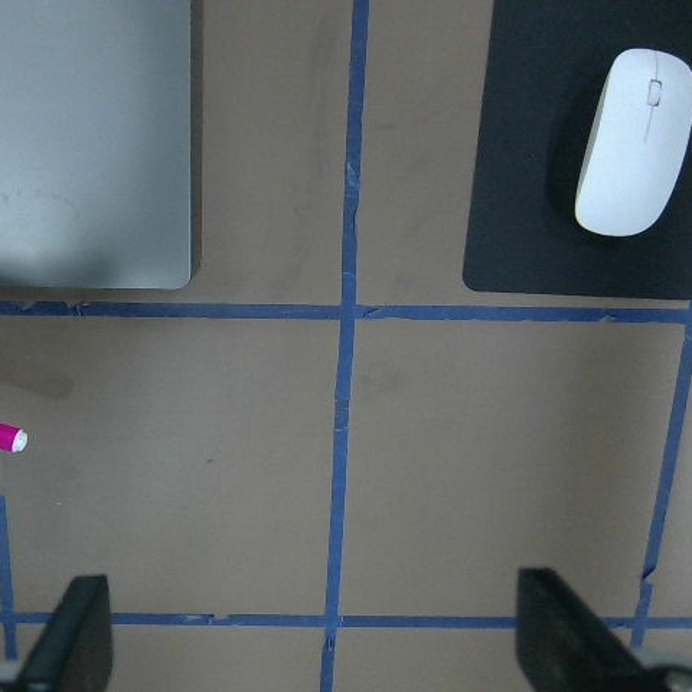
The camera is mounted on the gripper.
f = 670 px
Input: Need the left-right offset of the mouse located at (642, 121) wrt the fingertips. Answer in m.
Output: Right 0.220 m
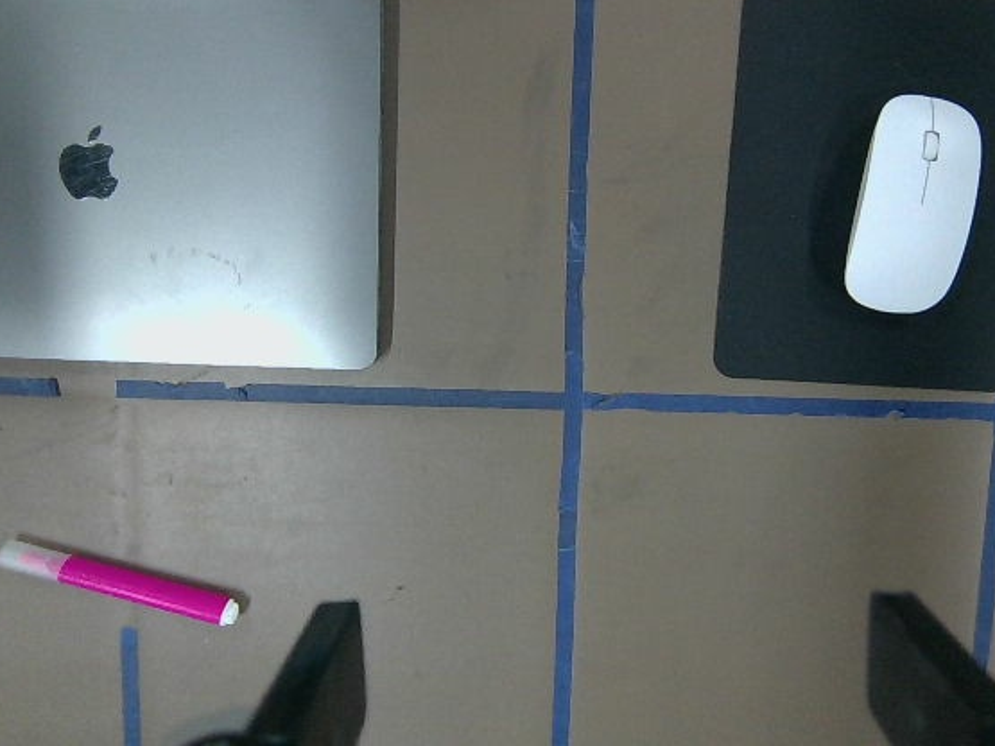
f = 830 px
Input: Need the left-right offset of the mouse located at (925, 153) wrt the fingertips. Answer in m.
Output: Right 0.179 m
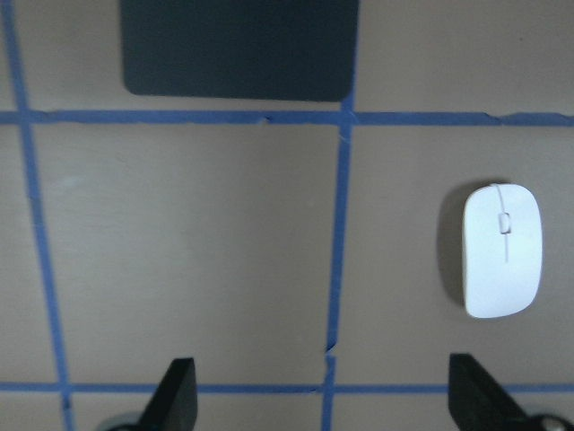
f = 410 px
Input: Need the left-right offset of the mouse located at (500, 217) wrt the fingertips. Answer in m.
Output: Right 0.146 m
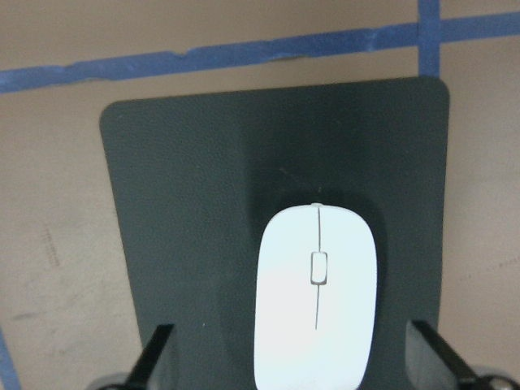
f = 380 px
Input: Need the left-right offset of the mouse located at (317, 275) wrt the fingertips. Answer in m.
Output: Right 0.014 m
